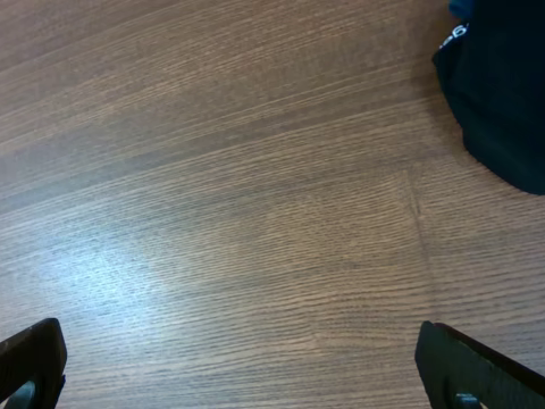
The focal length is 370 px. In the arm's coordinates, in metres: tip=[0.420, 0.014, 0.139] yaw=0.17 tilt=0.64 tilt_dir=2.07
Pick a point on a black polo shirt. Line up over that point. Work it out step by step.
Black polo shirt: pixel (542, 96)
Spot straight below the gripper: (303, 295)
Offset right in the image ~ 0.135 m
Offset up in the image ~ 0.111 m
Image right, in the arm's axes = (cos(yaw), sin(yaw)) = (cos(0.17), sin(0.17)) = (0.986, 0.169)
Image up, in the arm's axes = (-sin(yaw), cos(yaw)) = (-0.169, 0.986)
Move = offset right * image right + offset up * image up = 0.135 * (0.986, 0.169) + 0.111 * (-0.169, 0.986) = (0.114, 0.132) m
Goal = tip + move = (0.420, 0.014) + (0.114, 0.132) = (0.534, 0.146) m
Distance to move = sqrt(0.114**2 + 0.132**2) = 0.174 m
Already lined up (within 0.02 m)? 0.174 >= 0.02, so no
